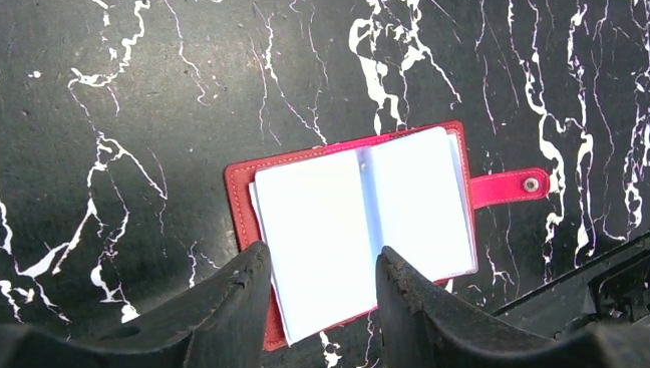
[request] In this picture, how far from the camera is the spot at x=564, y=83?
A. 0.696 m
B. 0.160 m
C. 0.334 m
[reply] C. 0.334 m
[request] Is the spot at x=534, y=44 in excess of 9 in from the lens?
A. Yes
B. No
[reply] A. Yes
